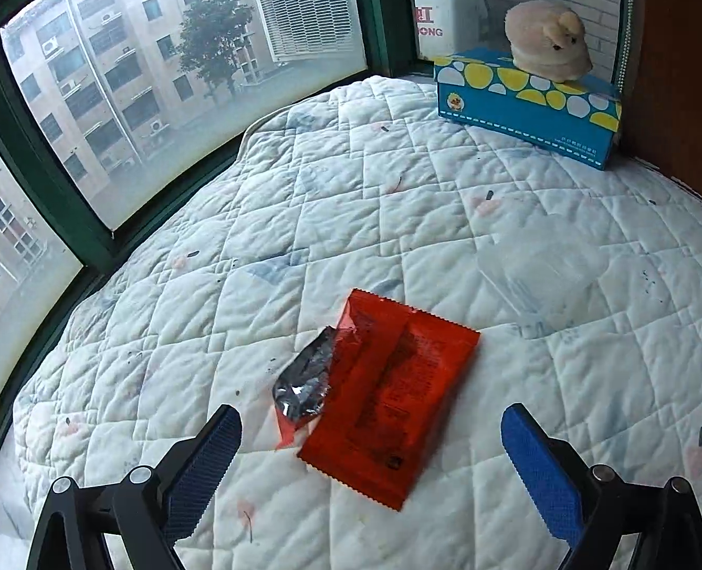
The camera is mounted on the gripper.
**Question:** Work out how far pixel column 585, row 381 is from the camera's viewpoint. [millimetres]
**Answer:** Somewhere near 154 mm.

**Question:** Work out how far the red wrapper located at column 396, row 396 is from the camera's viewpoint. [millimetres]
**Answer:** Somewhere near 174 mm.

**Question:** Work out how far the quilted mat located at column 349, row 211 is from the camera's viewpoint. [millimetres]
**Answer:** Somewhere near 289 mm.

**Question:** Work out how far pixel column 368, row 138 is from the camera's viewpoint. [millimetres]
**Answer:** Somewhere near 371 mm.

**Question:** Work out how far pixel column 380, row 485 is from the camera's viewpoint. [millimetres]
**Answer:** Somewhere near 146 mm.

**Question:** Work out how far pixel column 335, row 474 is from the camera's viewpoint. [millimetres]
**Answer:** Somewhere near 153 mm.

